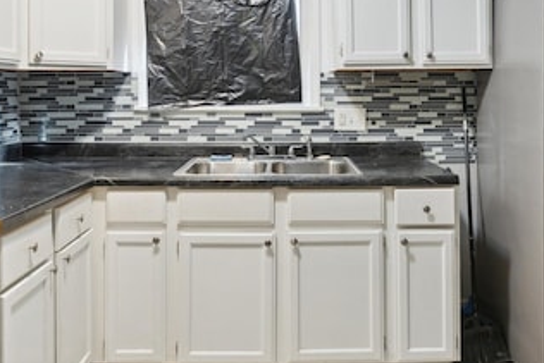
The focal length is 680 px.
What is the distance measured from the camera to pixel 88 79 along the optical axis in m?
3.40

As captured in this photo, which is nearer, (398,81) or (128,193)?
(128,193)

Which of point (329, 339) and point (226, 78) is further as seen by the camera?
point (226, 78)

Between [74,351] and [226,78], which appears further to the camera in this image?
[226,78]

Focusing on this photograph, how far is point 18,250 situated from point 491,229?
2.12 meters

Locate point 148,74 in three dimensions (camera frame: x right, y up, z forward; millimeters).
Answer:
(-609, 529, 3387)

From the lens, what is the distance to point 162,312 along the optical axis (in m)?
2.80

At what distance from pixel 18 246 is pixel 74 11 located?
1.31 meters

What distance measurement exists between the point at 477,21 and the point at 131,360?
6.86 ft

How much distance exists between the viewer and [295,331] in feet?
9.15

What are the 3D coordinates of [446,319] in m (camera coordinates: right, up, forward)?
(0.71, -0.56, 2.79)

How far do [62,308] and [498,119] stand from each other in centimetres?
198

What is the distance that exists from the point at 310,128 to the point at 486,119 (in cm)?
85

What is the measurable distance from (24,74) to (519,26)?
2.34 metres

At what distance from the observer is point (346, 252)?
277 cm

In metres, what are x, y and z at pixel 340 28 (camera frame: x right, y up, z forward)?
(0.31, 0.69, 3.07)

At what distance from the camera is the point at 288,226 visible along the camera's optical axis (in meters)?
2.76

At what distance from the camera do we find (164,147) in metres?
3.39

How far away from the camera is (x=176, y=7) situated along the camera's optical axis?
3.34 meters

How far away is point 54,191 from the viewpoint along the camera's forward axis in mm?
2337

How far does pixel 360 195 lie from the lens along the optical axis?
274cm
